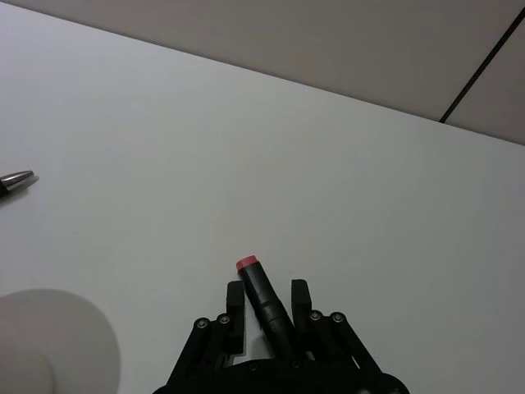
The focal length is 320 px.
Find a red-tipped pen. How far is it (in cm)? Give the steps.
Location: (254, 280)
Opposite edges: (256, 317), (283, 305)
Size in pixels = √((283 - 256)² + (317 - 305)²) = 30 px
Actual size ≈ 1.5 cm
Depth = focal length × actual size / size in pixels = 320 × 1.5 / 30 = 16.0 cm
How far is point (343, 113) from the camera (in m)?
0.26
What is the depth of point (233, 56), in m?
0.30
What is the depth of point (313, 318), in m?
0.14
